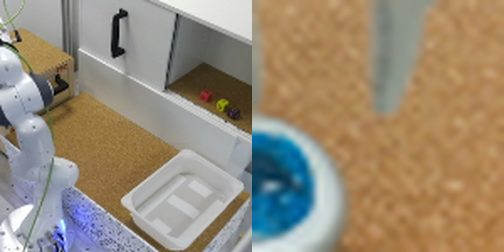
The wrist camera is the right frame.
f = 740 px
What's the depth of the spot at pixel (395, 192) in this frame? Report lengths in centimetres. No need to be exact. Looks like 30 cm.
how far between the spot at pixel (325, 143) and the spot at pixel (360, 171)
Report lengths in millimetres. I get 19 mm.
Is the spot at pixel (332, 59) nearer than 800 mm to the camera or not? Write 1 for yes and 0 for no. 1
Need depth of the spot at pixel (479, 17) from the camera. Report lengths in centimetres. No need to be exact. It's about 38 cm away.
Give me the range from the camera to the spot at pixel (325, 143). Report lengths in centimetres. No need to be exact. The spot at pixel (325, 143) sits about 31 cm away.
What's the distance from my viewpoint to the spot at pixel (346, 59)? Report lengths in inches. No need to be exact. Estimated at 14 in.
